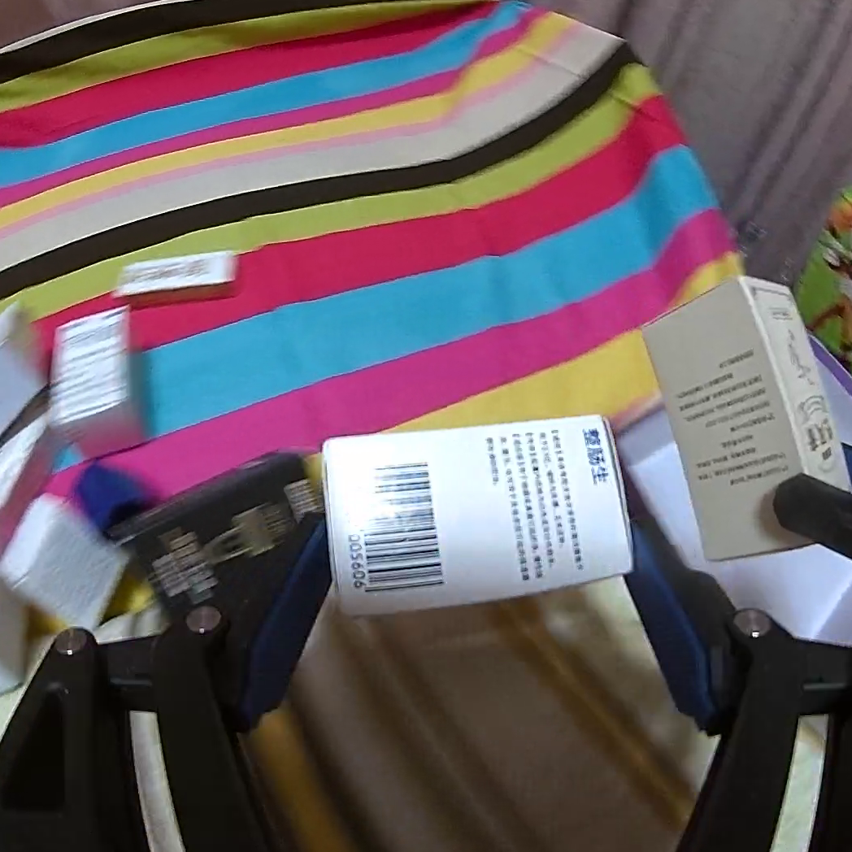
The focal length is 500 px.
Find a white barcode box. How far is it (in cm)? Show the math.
Position in the image: (497, 510)
Edge pixels: (467, 428), (486, 601)
Apparent size = √((486 - 467)² + (601 - 428)²) = 174 px
Actual size ≈ 3.6 cm
Distance = focal length × actual size / apparent size = 500 × 3.6 / 174 = 10.3 cm
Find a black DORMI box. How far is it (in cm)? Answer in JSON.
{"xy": [204, 540], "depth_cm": 15.2}
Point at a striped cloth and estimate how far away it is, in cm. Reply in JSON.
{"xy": [457, 194], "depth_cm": 41.2}
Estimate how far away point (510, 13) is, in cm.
51.3
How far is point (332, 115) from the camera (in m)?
0.47
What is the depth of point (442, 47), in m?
0.53
